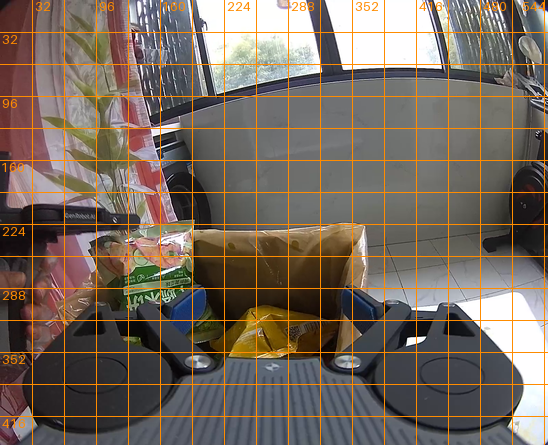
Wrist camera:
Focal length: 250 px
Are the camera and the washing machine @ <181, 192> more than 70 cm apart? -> Yes
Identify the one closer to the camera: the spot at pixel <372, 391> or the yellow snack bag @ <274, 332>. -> The closer one is the spot at pixel <372, 391>.
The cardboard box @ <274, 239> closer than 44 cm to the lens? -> Yes
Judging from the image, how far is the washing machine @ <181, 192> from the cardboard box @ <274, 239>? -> 111.7 cm or so.
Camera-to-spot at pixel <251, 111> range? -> It's 128.6 cm away.
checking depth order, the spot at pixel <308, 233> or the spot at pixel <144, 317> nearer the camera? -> The spot at pixel <144, 317> sits closer.
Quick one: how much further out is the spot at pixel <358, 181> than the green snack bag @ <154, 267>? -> 109.9 cm, approximately.
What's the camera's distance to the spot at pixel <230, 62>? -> 129.7 cm, roughly.
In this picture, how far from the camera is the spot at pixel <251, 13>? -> Approximately 112.9 cm.
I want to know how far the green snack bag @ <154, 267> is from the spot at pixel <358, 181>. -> Estimated: 128.7 cm.
